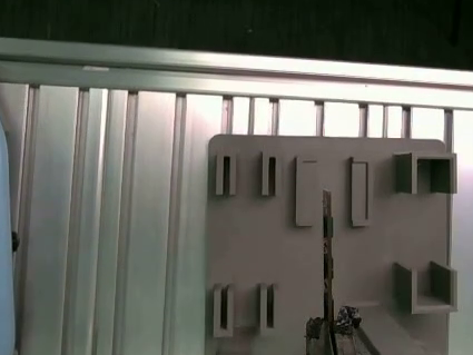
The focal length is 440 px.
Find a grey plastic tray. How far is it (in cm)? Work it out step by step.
Position in the image: (390, 186)
Endpoints: (207, 253), (447, 259)
Apparent size = sqrt((447 - 207)^2 + (259 - 253)^2) = 240 px
Actual size: about 20.8 cm
Distance from the camera = focal length * actual size / apparent size = 440 * 20.8 / 240 = 38.1 cm
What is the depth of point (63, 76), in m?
0.361
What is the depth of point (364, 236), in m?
0.379
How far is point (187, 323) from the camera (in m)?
0.364
